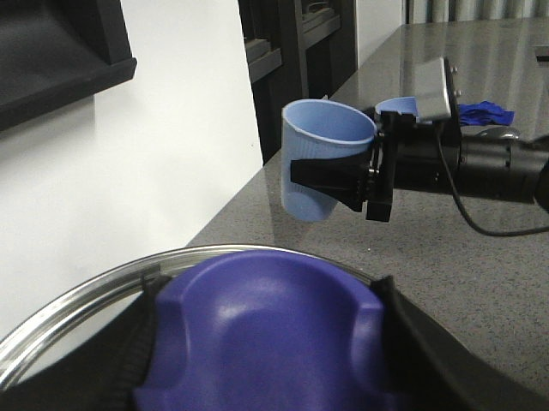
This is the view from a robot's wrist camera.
Input: Quick sanity check: the spot at (194,69) more than 170 cm out from the camera? Answer yes or no.
Output: No
Input: which of the spot at (240,80) and the spot at (42,71) does the camera see from farther away
Output: The spot at (240,80)
Input: Depth estimate for the spot at (362,71), please. Give it in cm.
Output: About 151 cm
Input: distance the spot at (471,175) and the spot at (42,71)
Give it in cm.
Output: About 39 cm
Input: Depth of the spot at (471,175) from the viewer? Give it in cm.
Output: About 34 cm
Input: Range to the spot at (230,179)? Give it in cm.
Output: About 81 cm
Input: how far between the spot at (194,69) and the spot at (230,179)
Give it in cm.
Output: About 22 cm
